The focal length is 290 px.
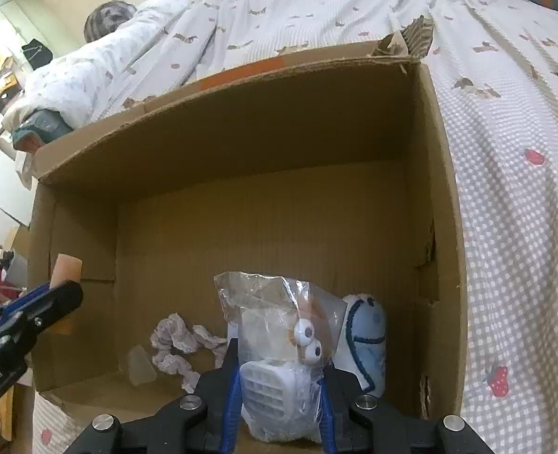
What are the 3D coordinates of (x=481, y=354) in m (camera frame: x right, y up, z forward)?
(0.137, -0.079, 0.144)

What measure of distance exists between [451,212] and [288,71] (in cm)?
8.9

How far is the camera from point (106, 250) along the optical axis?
0.836 feet

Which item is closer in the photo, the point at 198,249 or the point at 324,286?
the point at 324,286

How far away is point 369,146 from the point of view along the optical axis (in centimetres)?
17.8

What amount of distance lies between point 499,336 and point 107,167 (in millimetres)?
306

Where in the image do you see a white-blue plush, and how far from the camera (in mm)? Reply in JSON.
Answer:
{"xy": [366, 334], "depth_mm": 138}

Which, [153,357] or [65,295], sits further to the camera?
[153,357]

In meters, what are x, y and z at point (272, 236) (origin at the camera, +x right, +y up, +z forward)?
(-0.004, -0.007, 0.212)

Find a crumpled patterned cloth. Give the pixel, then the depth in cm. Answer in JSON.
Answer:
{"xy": [180, 339], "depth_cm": 20.4}

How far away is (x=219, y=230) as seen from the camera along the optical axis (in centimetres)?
22.8

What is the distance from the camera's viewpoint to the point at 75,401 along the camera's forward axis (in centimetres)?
14.9

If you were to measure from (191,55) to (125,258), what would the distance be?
59.6cm

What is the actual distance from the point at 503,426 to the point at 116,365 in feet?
1.09

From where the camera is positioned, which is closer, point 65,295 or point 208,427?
point 208,427

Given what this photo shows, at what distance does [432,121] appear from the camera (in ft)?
0.32

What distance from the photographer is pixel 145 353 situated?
22.2cm

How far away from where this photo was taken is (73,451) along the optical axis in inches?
1.61

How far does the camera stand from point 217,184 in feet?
0.78
